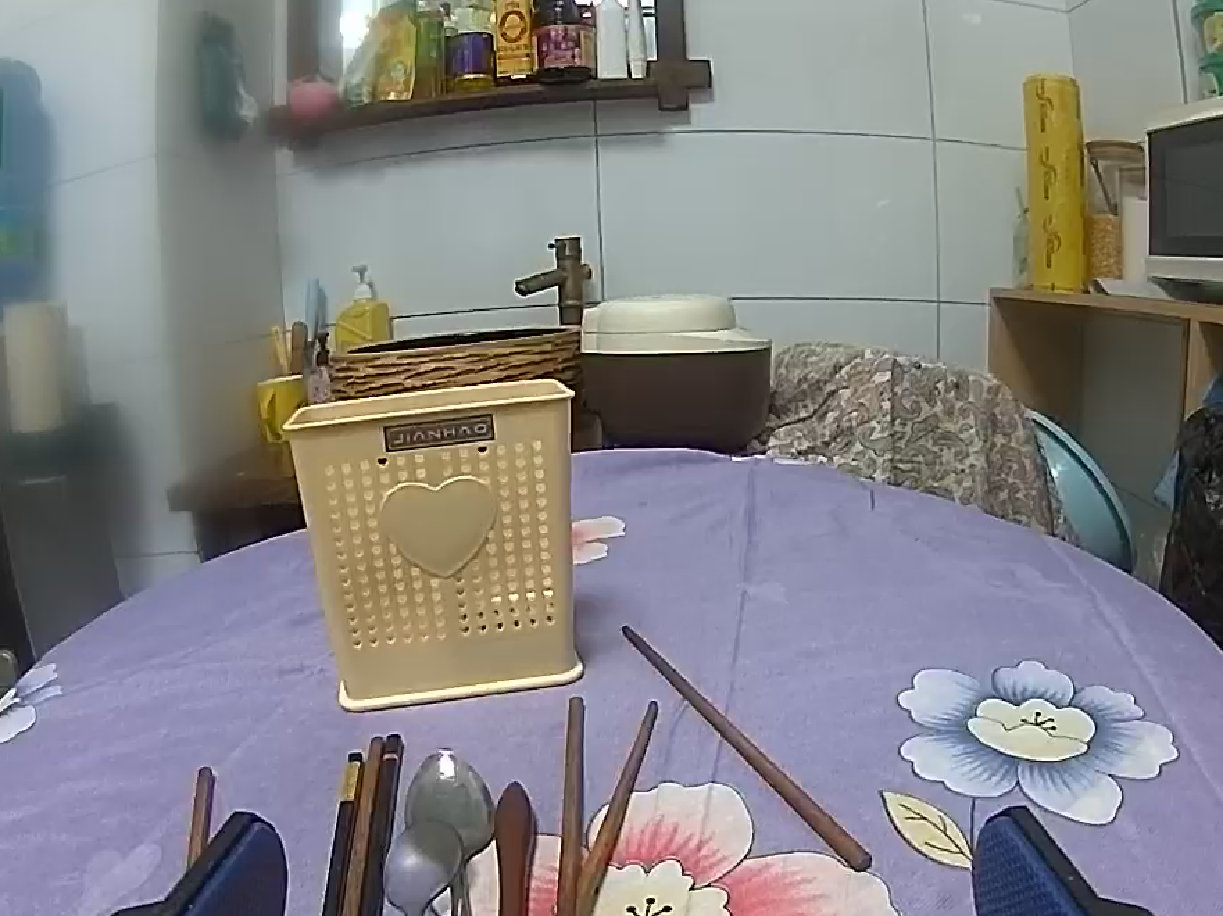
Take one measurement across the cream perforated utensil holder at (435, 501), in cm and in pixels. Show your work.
True size ≈ 13.0 cm
Opposite edges: (314, 561), (570, 525)
Size in pixels = √((570 - 314)² + (561 - 525)²) = 259 px
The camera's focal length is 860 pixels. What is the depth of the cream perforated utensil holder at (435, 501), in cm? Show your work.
Depth = focal length × true size / size in pixels = 860 × 13.0 / 259 = 43.2 cm
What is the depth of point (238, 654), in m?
0.496
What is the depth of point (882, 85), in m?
1.268
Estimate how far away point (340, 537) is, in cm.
40.1
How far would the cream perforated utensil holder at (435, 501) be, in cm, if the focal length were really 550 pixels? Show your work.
Depth = focal length × true size / size in pixels = 550 × 13.0 / 259 = 27.6 cm
